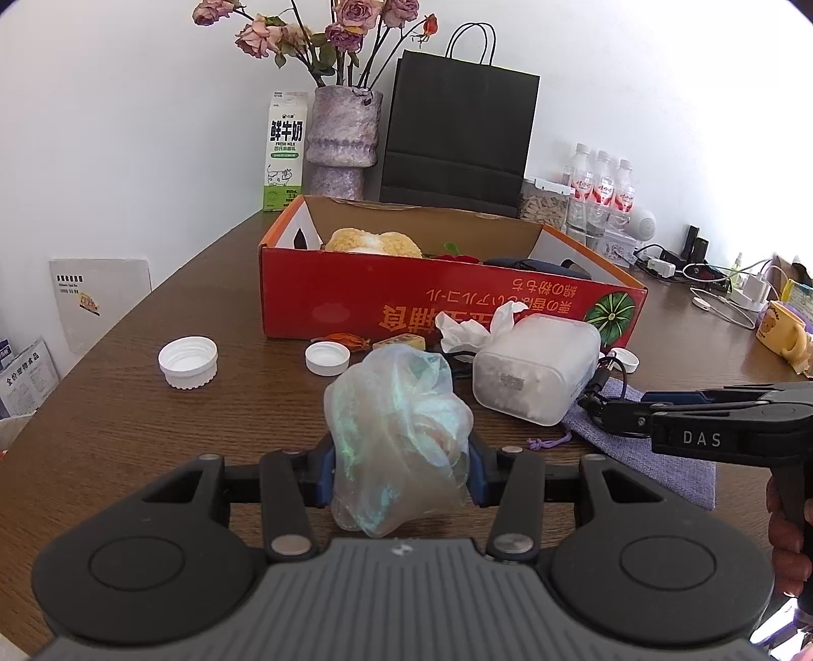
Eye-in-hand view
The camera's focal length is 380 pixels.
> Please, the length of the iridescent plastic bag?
It's 6.1 centimetres long.
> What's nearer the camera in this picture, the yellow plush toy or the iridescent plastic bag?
the iridescent plastic bag
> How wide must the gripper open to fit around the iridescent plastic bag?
I'd estimate 4.3 centimetres.
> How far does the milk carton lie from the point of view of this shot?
About 56.8 centimetres.
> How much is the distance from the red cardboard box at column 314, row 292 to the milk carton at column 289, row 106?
52.0 centimetres
